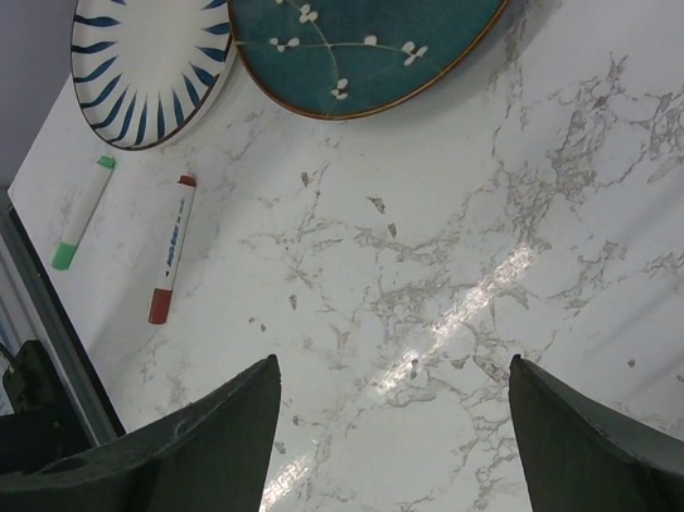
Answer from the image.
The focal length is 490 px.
Operator: how far in front of the tool tip is the teal plate @ [334, 59], along the approach
I need it in mm. Format: JSON
Robot: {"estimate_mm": 239}
Operator: Determine the left-right offset of the teal plate @ [334, 59] from the fingertips. I need it in mm. Format: JSON Count right as positive.
Robot: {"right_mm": -39}
